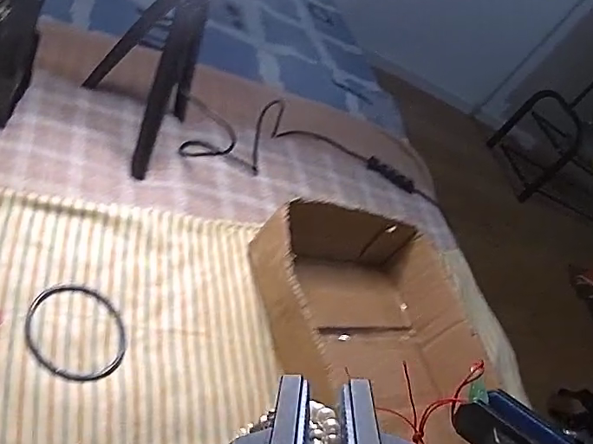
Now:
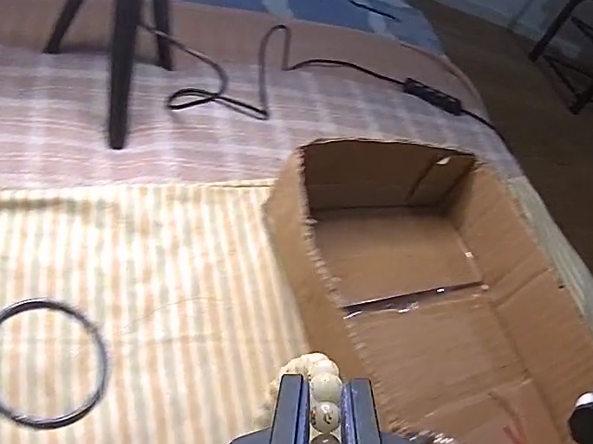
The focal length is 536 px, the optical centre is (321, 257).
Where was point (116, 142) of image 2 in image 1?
[138, 174]
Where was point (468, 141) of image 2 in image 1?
[414, 215]
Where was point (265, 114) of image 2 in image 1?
[255, 171]
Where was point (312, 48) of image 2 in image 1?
[297, 120]
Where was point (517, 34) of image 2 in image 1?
[478, 121]
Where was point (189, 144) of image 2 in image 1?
[194, 186]
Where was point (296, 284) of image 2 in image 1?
[270, 305]
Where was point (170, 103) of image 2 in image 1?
[182, 150]
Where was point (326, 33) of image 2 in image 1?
[309, 108]
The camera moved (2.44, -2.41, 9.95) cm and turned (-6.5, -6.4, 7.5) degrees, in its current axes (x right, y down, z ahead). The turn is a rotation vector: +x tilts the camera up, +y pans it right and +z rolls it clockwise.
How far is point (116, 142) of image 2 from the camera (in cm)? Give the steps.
Same point in image 1: (138, 174)
Lens distortion: too large to triangulate
Estimated depth ≈ 35.1 cm
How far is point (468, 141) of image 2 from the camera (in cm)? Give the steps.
Same point in image 1: (414, 215)
Lens distortion: too large to triangulate
Estimated depth ≈ 54.1 cm
